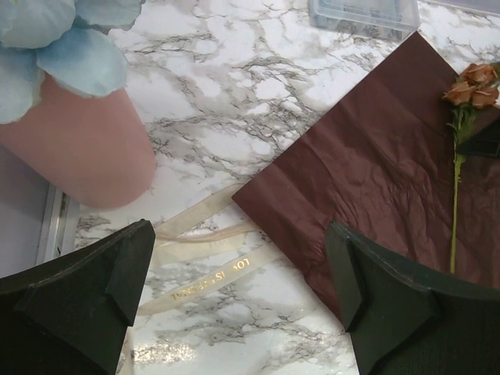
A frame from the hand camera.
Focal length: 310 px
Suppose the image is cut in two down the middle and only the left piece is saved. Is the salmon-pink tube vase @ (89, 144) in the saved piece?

yes

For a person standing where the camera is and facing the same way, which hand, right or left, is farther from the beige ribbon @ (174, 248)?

right

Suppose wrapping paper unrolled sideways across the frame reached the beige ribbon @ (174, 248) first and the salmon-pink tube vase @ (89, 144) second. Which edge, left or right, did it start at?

right

